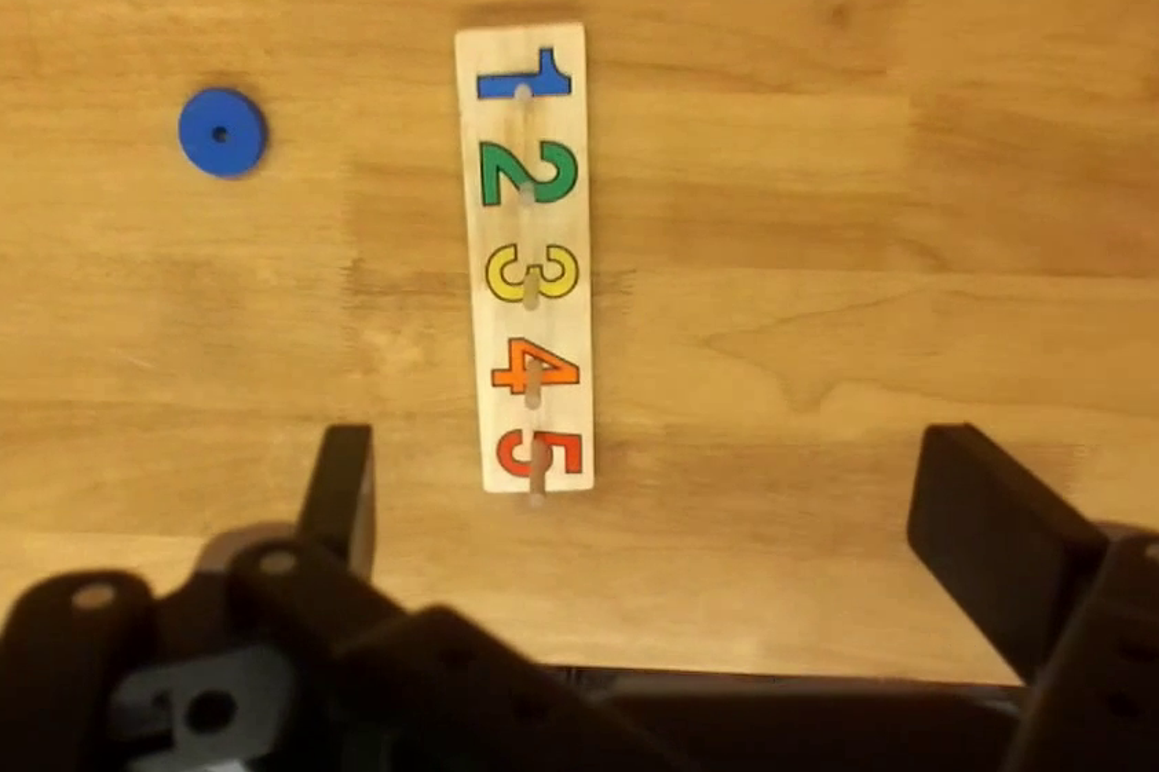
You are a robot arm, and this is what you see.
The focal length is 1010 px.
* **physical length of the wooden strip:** 8.6 inches.
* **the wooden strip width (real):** 2.1 inches.
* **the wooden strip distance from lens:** 16.7 inches.
